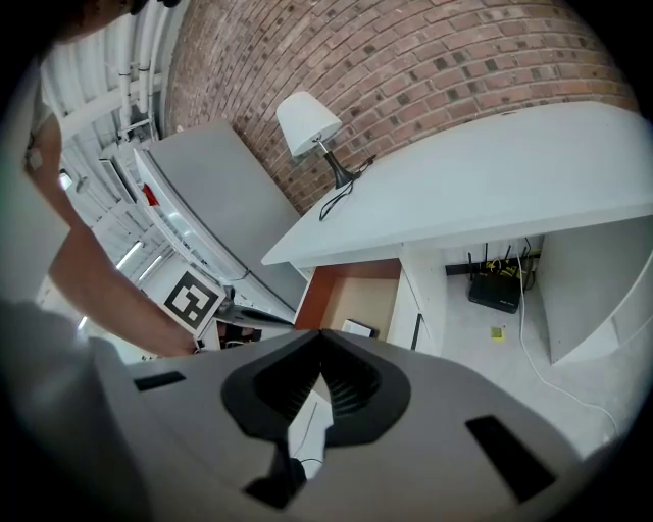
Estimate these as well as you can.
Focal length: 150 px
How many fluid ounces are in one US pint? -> 16 fluid ounces
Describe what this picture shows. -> A tilted wide-angle view from a gripper shows a white desk with an open drawer and a lamp on top, next to a brick wall and a large grey and white appliance, with a person's arm at the left.
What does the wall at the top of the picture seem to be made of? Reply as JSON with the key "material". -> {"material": "brick"}
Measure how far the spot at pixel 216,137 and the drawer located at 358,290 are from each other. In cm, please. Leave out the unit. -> 108.7
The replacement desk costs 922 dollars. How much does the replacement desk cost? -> 922 dollars
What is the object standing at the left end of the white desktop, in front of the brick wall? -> It is a table lamp with a white shade.
